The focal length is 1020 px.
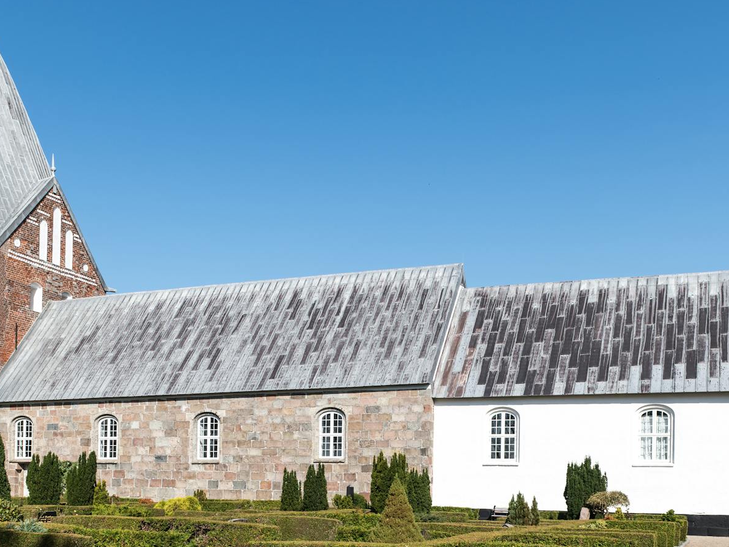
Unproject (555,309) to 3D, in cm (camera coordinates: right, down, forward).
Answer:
(516, 99, 2775)

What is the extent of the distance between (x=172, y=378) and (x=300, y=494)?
562 centimetres

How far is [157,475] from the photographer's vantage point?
92.8 ft

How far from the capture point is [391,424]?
26.1 metres

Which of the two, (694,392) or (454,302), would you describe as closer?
(694,392)

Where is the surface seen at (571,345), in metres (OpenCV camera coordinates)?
(5.30, 1.85, 26.33)

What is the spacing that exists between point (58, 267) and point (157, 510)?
14378 mm

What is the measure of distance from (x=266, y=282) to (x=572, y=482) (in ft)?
39.5

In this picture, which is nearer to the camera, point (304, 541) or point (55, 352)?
point (304, 541)

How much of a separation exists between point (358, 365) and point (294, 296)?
454 centimetres

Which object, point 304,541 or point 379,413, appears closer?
point 304,541

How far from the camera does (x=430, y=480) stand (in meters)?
25.6

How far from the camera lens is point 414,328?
27.7 metres

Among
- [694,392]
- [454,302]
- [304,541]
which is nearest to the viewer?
[304,541]

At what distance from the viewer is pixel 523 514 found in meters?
20.7

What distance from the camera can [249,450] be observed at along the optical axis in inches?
1076

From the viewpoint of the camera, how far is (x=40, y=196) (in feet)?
109

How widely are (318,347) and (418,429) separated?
4.03m

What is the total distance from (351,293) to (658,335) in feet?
29.4

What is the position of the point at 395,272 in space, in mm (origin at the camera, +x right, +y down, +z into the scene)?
(906, -32, 30226)

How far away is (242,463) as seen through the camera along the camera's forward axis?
2733 centimetres

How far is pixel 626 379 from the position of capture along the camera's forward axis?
24832mm

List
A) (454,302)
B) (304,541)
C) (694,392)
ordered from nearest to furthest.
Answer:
(304,541) < (694,392) < (454,302)
